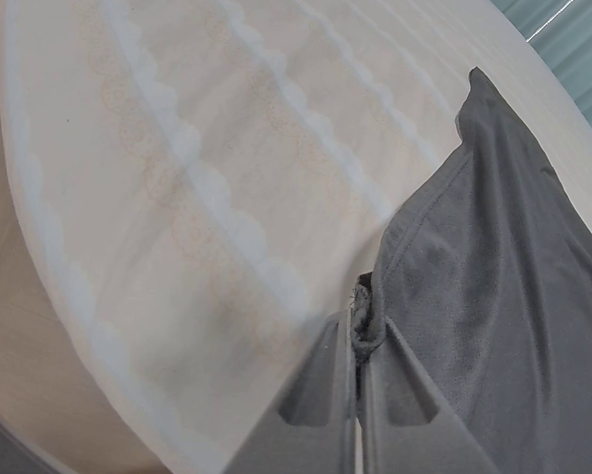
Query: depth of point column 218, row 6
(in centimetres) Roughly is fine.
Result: Maybe 16 centimetres.
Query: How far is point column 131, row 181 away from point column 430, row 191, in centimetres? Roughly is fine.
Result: ~17 centimetres
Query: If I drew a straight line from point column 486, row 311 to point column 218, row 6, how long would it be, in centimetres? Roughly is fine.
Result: 28 centimetres or so.
